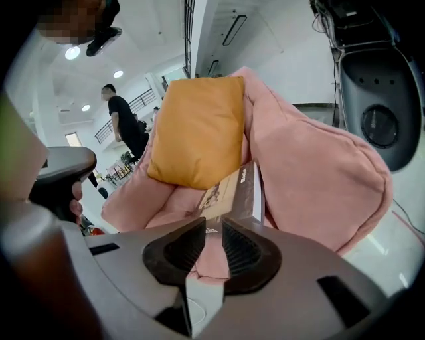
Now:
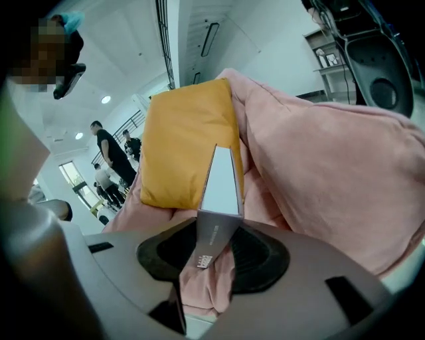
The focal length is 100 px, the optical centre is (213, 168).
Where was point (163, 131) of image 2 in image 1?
[177, 116]
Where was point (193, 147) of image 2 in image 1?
[202, 135]
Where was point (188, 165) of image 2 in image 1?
[195, 149]
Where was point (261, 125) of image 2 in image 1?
[261, 127]
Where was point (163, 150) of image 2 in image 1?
[175, 133]
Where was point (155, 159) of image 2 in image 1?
[167, 139]
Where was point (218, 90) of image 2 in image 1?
[233, 88]
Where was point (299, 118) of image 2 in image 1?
[289, 127]
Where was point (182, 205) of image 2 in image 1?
[184, 182]
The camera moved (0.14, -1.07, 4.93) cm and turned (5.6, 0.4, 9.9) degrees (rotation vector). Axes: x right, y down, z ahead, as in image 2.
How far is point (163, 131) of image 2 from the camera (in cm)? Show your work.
Match in image 1: (177, 116)
Lens distortion: too large to triangulate
Depth by eye ≈ 29.2 cm
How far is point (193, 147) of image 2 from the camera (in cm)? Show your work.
Match in image 1: (202, 135)
Lens distortion: small
Without the rotation = (202, 135) rotated by (-5.6, -0.4, -9.9) degrees = (197, 148)
Disparity in x = 197 - 193 = 4 px, too small to triangulate
Depth by eye ≈ 28.1 cm
